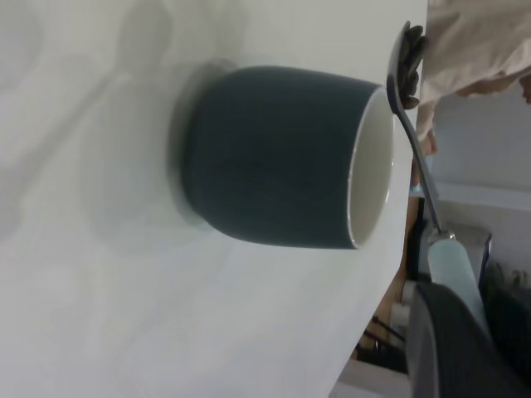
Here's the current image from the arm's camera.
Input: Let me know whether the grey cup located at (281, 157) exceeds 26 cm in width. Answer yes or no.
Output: No.
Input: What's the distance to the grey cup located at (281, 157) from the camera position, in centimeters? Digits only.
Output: 23.8
